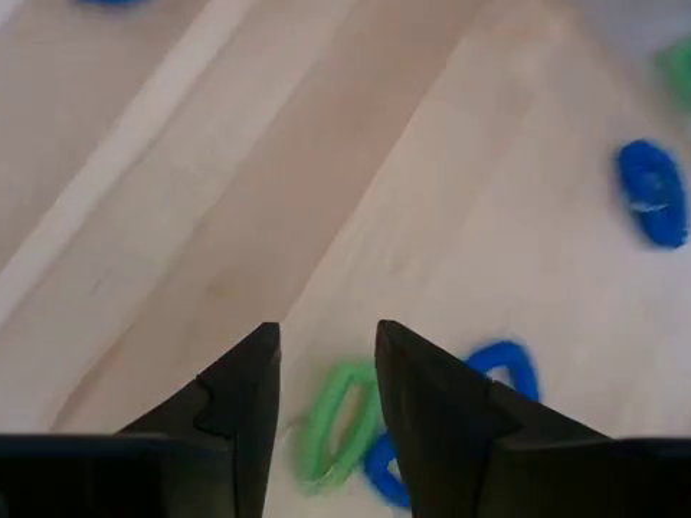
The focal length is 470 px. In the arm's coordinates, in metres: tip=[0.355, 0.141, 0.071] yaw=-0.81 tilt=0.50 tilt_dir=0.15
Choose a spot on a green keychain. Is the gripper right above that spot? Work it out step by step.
Green keychain: pixel (324, 472)
Spot straight below the gripper: (255, 322)
Offset right in the image: about 0.028 m
Offset up in the image: about -0.062 m
Image right, in the arm's axes = (cos(yaw), sin(yaw)) = (cos(-0.81), sin(-0.81)) = (0.689, -0.724)
Image up, in the arm's axes = (-sin(yaw), cos(yaw)) = (0.724, 0.689)
Move = offset right * image right + offset up * image up = 0.028 * (0.689, -0.724) + (-0.062) * (0.724, 0.689) = (-0.026, -0.063) m
Goal = tip + move = (0.355, 0.141) + (-0.026, -0.063) = (0.329, 0.078) m
Length of the move = sqrt((-0.026)^2 + (-0.063)^2) = 0.068 m
Lined up (within 0.02 m)? 0.068 >= 0.02, so no
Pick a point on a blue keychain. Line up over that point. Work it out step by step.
Blue keychain: pixel (504, 353)
Spot straight below the gripper: (255, 322)
Offset right in the image: about 0.117 m
Offset up in the image: about -0.018 m
Image right, in the arm's axes = (cos(yaw), sin(yaw)) = (cos(-0.81), sin(-0.81)) = (0.689, -0.724)
Image up, in the arm's axes = (-sin(yaw), cos(yaw)) = (0.724, 0.689)
Move = offset right * image right + offset up * image up = 0.117 * (0.689, -0.724) + (-0.018) * (0.724, 0.689) = (0.068, -0.097) m
Goal = tip + move = (0.355, 0.141) + (0.068, -0.097) = (0.423, 0.044) m
Length of the move = sqrt(0.068^2 + (-0.097)^2) = 0.118 m
Lined up before moving (within 0.02 m)? 0.118 >= 0.02, so no
